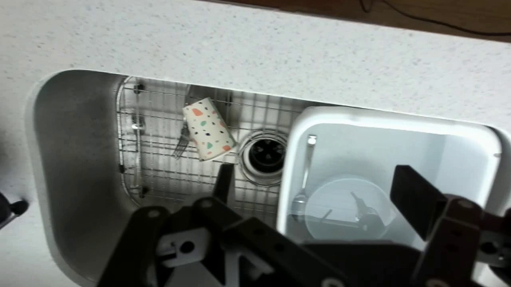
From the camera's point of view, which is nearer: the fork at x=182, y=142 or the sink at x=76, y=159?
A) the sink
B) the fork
A
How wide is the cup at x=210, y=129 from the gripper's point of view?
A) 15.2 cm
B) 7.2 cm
B
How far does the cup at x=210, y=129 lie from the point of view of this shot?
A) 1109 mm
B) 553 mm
B
